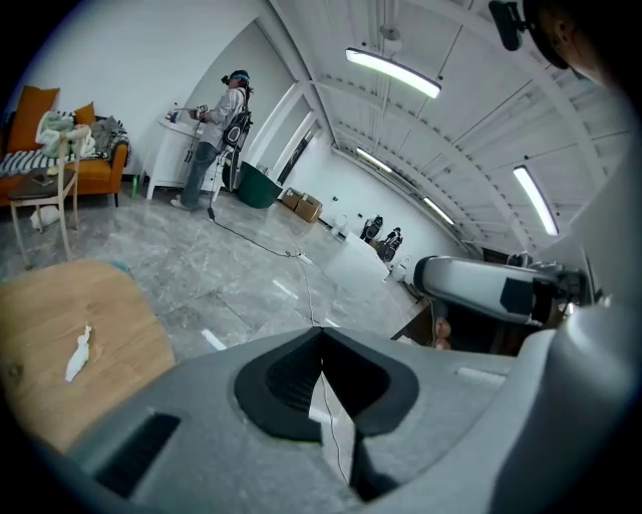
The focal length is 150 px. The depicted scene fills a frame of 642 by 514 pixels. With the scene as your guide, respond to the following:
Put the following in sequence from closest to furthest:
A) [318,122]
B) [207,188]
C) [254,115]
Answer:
1. [207,188]
2. [254,115]
3. [318,122]

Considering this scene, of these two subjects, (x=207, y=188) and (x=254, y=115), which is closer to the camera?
(x=207, y=188)

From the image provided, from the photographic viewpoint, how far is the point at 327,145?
4.574 m

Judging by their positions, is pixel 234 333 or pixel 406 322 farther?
pixel 406 322

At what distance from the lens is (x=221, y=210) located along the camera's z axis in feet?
5.991

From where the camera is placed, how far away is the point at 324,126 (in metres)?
3.729

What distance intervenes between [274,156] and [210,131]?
249.3cm

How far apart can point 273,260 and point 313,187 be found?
15.117ft

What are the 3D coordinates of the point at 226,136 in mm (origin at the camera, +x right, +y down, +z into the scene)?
(-897, -1101, 1100)

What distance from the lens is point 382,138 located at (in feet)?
10.019

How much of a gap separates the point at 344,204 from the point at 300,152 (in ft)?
7.860

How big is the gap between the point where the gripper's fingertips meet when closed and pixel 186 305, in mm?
1000

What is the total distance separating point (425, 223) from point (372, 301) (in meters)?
4.362

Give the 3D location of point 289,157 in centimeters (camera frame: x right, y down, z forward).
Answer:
(-78.0, -238.9, 345.1)

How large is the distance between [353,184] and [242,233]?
184.72 inches

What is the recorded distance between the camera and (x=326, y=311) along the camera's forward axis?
4.741 feet

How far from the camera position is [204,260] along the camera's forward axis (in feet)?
3.366

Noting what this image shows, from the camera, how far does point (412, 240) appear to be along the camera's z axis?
16.772 feet

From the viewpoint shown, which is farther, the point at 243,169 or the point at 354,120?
the point at 354,120

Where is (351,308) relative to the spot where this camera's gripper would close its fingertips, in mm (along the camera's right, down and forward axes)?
(377, 654, 1662)

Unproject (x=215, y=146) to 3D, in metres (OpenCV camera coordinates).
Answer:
(-1.010, -1.013, 1.109)

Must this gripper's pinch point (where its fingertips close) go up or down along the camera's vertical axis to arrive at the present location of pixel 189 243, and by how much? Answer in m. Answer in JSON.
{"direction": "up", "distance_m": 0.118}

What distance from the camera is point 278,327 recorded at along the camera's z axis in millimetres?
977

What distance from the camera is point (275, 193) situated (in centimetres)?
290.7

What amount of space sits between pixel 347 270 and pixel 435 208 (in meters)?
3.730

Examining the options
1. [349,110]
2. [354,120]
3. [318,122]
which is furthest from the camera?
[318,122]

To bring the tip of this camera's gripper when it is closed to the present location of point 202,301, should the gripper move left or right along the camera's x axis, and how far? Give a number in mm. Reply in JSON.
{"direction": "left", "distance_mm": 734}
